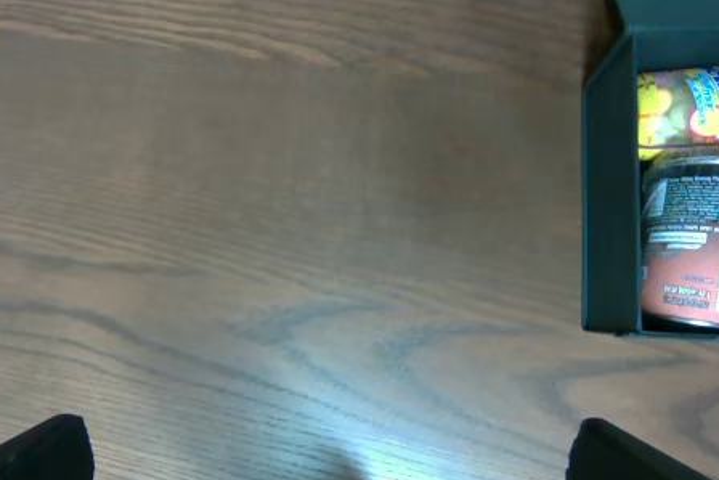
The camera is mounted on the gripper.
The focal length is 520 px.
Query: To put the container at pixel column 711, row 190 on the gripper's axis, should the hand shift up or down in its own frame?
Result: Down.
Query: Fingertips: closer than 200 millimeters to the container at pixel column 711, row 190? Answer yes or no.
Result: No.
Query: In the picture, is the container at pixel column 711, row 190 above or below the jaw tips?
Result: Above.
